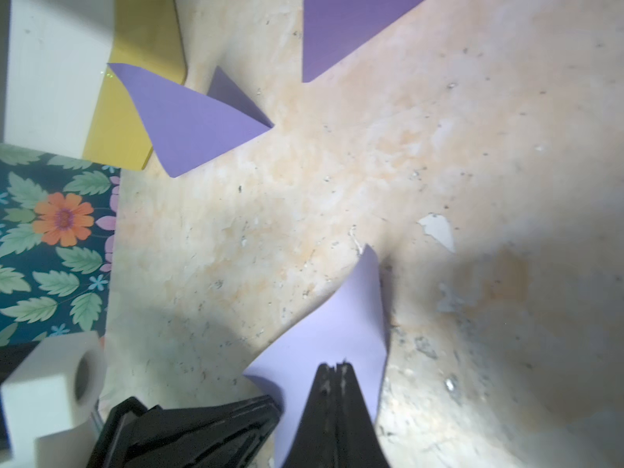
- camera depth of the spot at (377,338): 13.3cm
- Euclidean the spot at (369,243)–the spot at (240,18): 26.9cm
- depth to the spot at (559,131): 9.0cm
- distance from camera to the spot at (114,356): 49.8cm
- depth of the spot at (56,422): 11.4cm
